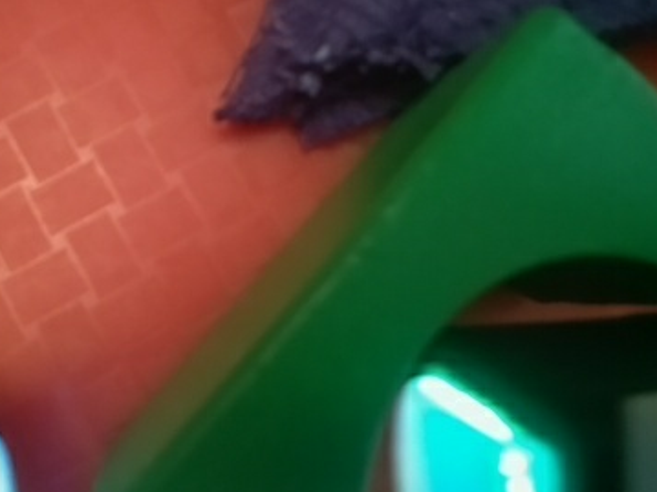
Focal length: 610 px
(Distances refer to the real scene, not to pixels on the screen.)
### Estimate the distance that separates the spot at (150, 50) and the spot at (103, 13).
Approx. 0.8 centimeters

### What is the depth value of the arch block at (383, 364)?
Approx. 4.8 centimeters

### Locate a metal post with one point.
Not in this picture

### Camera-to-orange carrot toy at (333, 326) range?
No orange carrot toy in view

